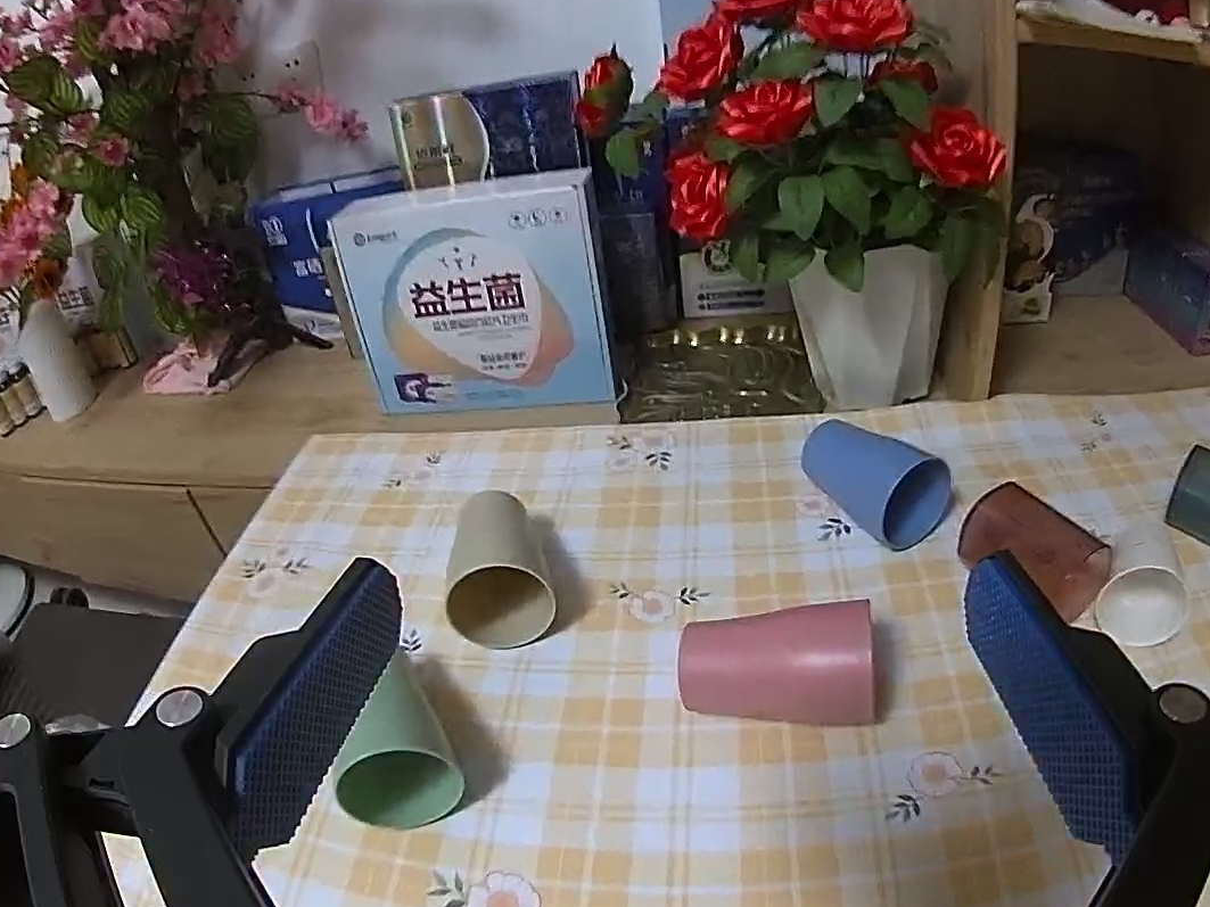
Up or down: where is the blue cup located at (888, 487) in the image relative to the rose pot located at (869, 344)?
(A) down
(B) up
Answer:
A
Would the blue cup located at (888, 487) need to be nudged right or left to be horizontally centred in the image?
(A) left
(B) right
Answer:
A
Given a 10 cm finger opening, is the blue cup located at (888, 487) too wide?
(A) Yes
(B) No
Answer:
B
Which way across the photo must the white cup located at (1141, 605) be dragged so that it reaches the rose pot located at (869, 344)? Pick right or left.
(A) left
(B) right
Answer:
A
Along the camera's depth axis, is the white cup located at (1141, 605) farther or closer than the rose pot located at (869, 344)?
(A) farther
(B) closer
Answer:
B
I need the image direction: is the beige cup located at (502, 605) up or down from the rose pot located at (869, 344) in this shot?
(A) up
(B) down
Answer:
B
